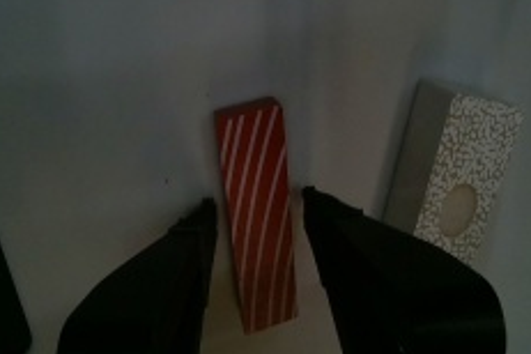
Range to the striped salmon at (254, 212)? 136 millimetres.
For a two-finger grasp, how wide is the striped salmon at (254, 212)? 24 millimetres.
